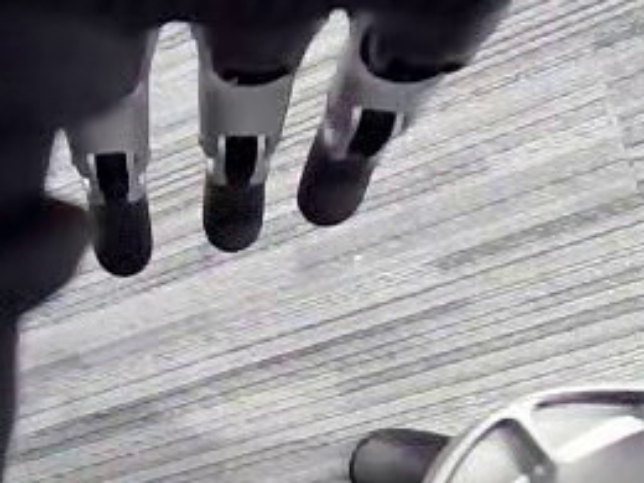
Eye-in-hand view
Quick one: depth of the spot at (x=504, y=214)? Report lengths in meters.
Somewhere near 0.693 m.
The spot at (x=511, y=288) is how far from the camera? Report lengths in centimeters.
It's 68.1 cm away.
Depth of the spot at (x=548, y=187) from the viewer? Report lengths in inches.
Depth: 27.4 in.
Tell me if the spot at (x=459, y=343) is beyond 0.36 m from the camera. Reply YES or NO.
YES.
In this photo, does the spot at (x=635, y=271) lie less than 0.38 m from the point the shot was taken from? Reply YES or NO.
NO.
